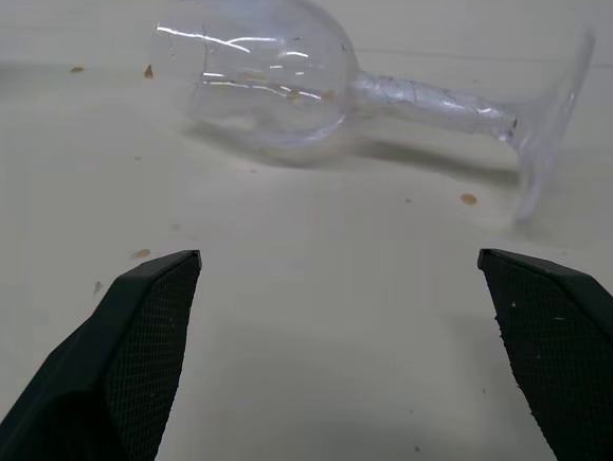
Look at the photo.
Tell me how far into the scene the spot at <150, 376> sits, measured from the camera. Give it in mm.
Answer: About 71 mm from the camera.
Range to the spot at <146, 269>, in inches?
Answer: The spot at <146, 269> sits about 3.2 in away.
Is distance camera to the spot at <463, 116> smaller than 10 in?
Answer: Yes.
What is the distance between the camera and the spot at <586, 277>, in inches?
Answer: About 3.1 in from the camera.
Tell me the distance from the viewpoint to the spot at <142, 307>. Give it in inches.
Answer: 2.7 in or so.
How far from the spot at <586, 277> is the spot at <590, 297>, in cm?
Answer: 0.6 cm or so.
